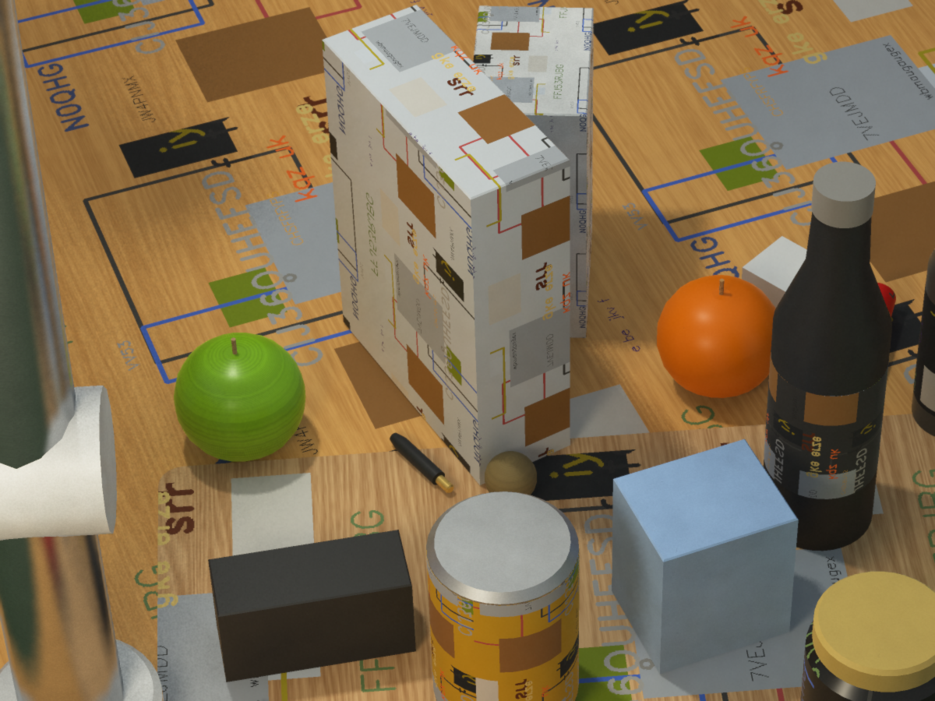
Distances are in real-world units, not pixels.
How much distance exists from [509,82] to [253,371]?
0.210 metres

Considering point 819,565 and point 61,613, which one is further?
point 819,565

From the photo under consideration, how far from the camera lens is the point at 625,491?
142.2 centimetres

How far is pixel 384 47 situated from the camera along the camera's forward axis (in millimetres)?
1497

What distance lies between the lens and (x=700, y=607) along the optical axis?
1423 millimetres

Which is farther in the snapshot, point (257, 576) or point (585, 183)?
point (585, 183)

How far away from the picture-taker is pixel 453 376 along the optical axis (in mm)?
1519

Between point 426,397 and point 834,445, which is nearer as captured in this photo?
point 834,445

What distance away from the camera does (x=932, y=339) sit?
1.524 m

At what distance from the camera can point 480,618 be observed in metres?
1.353

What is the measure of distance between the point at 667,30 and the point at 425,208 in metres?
0.429

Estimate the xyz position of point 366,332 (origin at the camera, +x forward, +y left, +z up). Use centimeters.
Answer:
(161.6, 5.8, 1.0)

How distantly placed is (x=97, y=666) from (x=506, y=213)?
30.3 centimetres

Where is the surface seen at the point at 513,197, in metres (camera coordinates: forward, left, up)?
(1.421, -0.023, 0.077)

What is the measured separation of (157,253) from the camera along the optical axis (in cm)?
169.5

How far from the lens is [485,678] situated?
1.383 metres

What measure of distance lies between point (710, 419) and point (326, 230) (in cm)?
27.6

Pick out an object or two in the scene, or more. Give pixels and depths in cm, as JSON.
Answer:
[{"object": "box", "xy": [451, 238], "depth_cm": 144.8}, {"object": "plug", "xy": [421, 462], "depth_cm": 155.0}]
